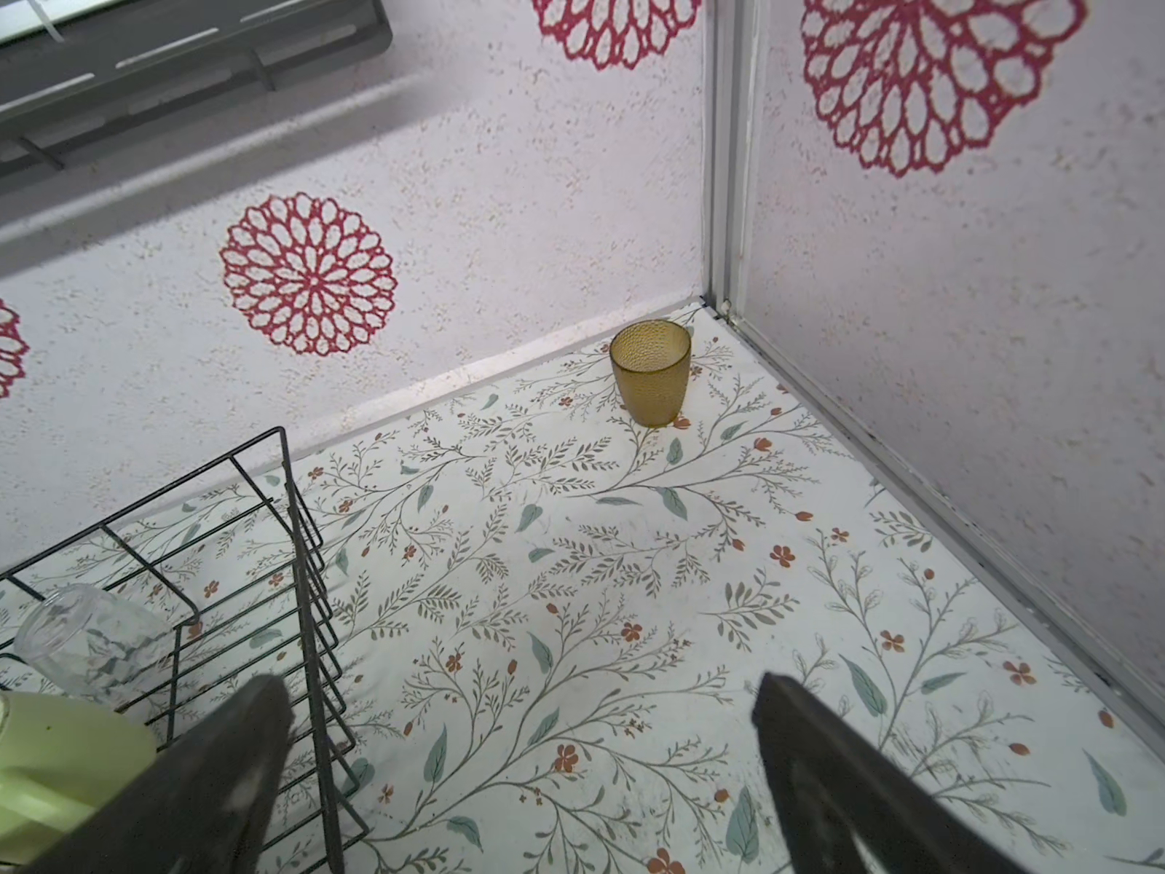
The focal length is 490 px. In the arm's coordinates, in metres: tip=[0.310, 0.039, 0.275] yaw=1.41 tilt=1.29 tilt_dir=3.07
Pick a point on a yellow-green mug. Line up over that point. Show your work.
Yellow-green mug: pixel (21, 763)
Spot straight below the gripper: below the picture
Gap right in the picture ~ -0.339 m
Gap up in the picture ~ 0.046 m
Picture right, in the arm's axes = (cos(yaw), sin(yaw)) = (cos(1.41), sin(1.41)) = (0.160, 0.987)
Picture up, in the arm's axes = (-sin(yaw), cos(yaw)) = (-0.987, 0.160)
Move = gap right * picture right + gap up * picture up = -0.339 * (0.160, 0.987) + 0.046 * (-0.987, 0.160) = (-0.100, -0.327) m
Target = tip + move = (0.310, 0.039) + (-0.100, -0.327) = (0.210, -0.288) m
Length of the move = sqrt((-0.100)**2 + (-0.327)**2) = 0.342 m
Lined up already (within 0.02 m)? 0.342 >= 0.02, so no
